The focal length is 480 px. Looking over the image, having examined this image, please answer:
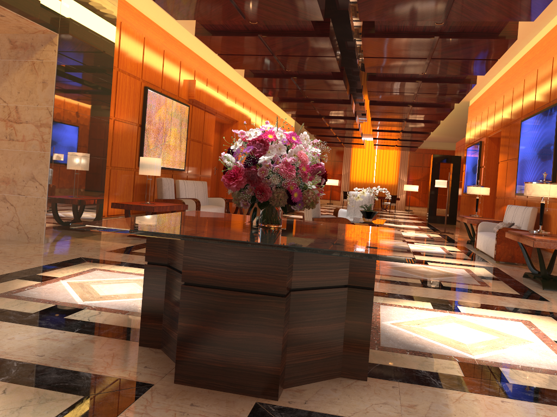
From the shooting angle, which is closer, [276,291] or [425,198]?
[276,291]

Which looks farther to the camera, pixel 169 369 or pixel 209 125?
pixel 209 125

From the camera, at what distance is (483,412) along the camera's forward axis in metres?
2.28

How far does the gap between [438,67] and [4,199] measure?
7.21 metres

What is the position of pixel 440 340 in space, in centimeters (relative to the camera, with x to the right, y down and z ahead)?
(113, 106, 336)

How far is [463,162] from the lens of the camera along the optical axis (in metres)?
19.9

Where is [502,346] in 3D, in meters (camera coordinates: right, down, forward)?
(1.56, 1.09, 3.34)

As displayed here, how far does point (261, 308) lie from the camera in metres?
2.26

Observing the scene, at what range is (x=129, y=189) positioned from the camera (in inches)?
333

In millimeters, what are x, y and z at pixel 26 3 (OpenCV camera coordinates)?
(-2962, -2191, 5675)

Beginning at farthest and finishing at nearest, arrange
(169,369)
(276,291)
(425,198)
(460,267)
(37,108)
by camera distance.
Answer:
(425,198) > (460,267) > (37,108) > (169,369) > (276,291)

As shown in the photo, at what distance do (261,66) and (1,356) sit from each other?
775 cm

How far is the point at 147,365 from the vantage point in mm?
2547

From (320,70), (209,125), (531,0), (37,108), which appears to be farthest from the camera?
(209,125)

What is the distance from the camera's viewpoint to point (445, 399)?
7.86 ft

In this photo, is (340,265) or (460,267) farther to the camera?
(460,267)

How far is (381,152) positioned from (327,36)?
2248cm

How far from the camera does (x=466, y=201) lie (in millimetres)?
14657

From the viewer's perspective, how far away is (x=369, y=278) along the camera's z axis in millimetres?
2547

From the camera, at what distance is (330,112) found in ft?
47.9

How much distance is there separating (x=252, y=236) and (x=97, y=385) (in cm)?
100

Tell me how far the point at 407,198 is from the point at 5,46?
25.3 meters

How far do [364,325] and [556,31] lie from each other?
7575 millimetres
